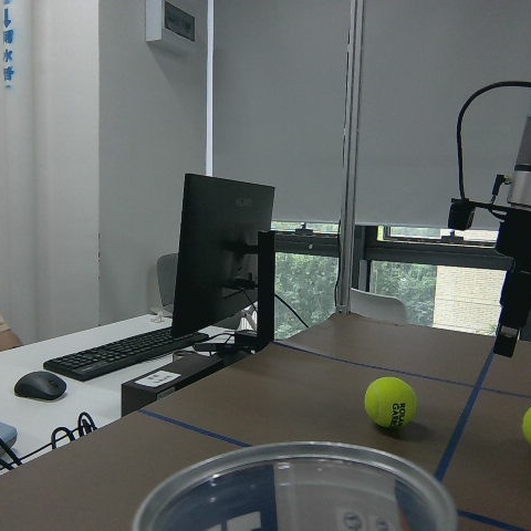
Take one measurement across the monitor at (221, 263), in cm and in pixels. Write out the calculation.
Real span ≈ 31.6 cm
Edge pixels: (217, 322), (229, 179)
Span in pixels = √((229 - 217)² + (322 - 179)²) = 144 px
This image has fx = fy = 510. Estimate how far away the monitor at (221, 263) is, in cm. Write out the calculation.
Distance from the camera = focal length × real span / span in pixels = 510 × 31.6 / 144 = 111.9 cm
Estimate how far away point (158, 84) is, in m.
2.515
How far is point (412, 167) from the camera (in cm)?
245.0
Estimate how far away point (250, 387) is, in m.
0.835
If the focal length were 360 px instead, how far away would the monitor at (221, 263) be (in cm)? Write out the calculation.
Distance from the camera = focal length × real span / span in pixels = 360 × 31.6 / 144 = 79.0 cm
